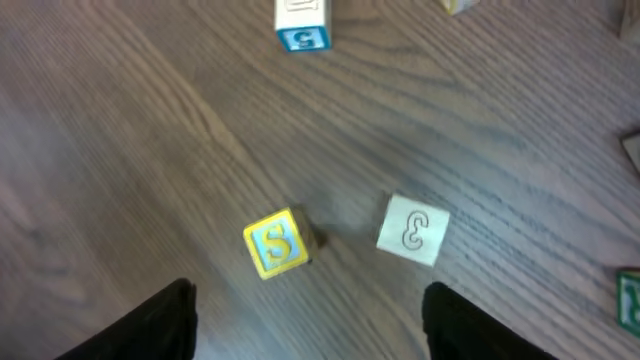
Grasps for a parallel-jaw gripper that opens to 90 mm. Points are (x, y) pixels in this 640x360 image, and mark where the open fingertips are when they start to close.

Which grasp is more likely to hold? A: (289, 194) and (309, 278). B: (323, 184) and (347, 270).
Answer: A

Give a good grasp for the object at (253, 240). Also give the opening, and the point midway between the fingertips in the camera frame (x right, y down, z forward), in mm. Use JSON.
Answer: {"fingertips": [[277, 203], [297, 275]], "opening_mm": 45, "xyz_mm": [-18, 37, 200]}

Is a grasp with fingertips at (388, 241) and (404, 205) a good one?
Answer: No

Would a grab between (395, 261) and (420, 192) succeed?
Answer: Yes

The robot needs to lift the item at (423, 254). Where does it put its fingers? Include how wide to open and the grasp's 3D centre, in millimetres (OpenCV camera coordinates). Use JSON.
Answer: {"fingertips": [[364, 212], [454, 242]], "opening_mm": 53, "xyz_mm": [53, 28, 187]}

